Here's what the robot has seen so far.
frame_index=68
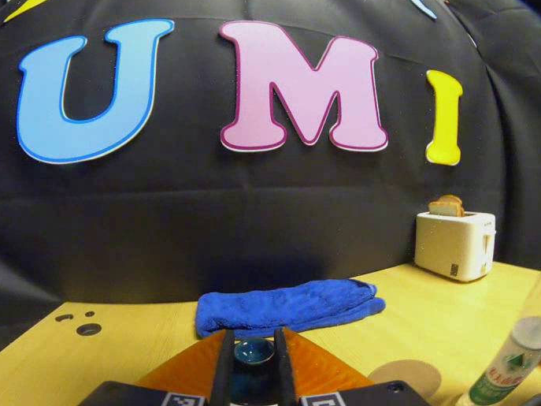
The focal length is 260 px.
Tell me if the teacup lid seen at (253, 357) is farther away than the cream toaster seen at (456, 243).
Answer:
nope
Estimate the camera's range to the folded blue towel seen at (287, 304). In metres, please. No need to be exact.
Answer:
~0.47 m
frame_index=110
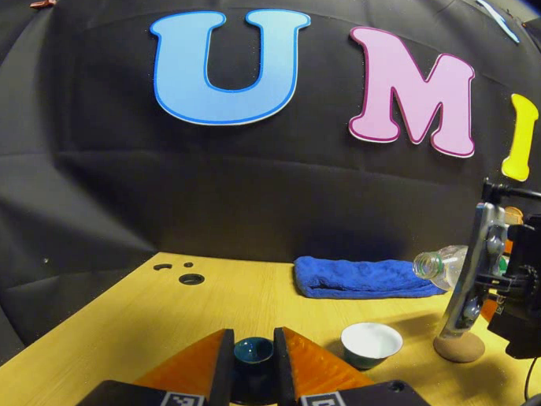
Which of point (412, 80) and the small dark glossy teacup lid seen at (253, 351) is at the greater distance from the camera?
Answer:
point (412, 80)
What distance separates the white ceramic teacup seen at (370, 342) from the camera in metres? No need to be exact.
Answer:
~0.26 m
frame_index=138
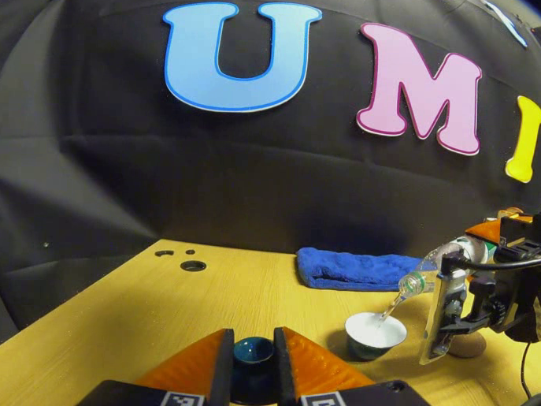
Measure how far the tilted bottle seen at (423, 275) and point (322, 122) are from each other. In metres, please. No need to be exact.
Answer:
~0.38 m
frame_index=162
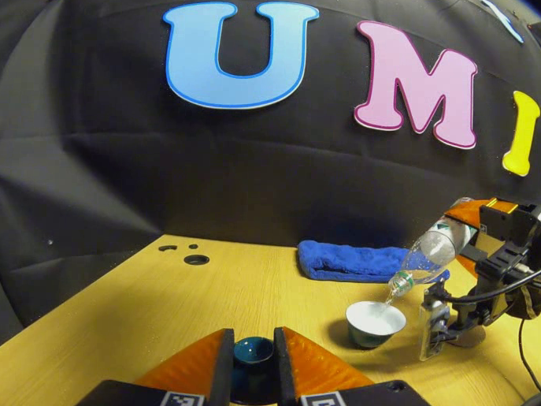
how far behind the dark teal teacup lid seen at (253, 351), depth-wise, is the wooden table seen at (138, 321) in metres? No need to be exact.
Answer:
~0.16 m
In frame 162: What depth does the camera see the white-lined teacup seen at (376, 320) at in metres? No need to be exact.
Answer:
~0.28 m
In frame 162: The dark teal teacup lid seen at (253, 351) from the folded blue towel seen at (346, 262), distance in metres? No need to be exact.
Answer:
~0.46 m
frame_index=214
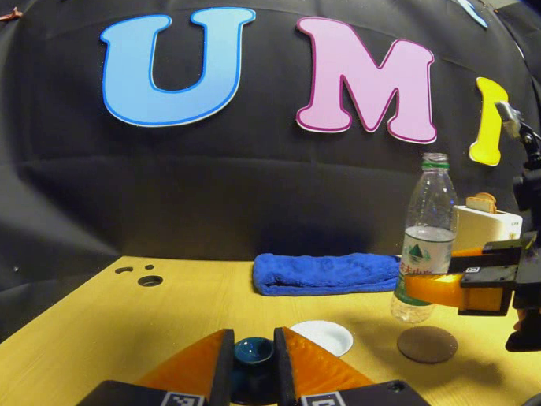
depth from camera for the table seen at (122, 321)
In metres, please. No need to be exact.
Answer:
~0.31 m
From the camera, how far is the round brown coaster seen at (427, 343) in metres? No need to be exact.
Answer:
~0.25 m
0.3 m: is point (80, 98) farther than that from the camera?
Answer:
yep
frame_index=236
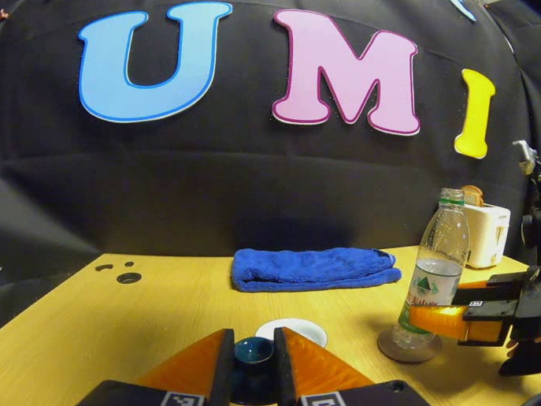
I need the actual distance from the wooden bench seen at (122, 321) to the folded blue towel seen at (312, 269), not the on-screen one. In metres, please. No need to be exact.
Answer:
~0.39 m
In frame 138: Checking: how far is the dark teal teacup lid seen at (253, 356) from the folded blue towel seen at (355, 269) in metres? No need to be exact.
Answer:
~0.47 m
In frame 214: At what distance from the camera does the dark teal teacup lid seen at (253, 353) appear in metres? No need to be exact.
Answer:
~0.11 m
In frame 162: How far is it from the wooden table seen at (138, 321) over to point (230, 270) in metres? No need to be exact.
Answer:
~0.24 m
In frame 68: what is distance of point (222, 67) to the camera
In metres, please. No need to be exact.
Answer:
~0.39 m
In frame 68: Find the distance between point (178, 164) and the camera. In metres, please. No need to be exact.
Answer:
~0.41 m
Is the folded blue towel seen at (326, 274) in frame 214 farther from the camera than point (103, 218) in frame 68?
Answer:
yep
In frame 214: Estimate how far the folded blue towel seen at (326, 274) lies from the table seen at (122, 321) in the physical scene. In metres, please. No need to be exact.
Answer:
~0.41 m
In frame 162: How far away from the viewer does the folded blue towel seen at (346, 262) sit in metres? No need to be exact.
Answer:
~0.54 m
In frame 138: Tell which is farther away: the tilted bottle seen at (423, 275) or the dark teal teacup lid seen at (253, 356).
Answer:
the tilted bottle
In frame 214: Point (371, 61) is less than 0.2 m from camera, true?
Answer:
nope
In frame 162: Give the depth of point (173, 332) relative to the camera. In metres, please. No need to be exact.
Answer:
~0.26 m
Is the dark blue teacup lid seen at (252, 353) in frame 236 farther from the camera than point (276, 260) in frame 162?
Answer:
nope
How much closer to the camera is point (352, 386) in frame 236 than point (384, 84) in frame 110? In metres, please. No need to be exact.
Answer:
0.38 m
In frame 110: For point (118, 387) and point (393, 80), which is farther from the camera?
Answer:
point (393, 80)
